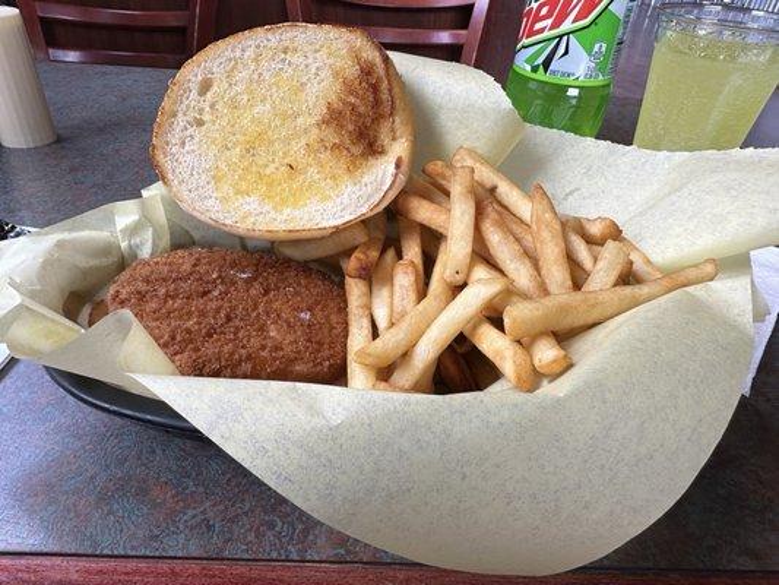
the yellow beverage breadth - 3 inches
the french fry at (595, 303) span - 3 inches
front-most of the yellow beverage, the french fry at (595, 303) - the french fry
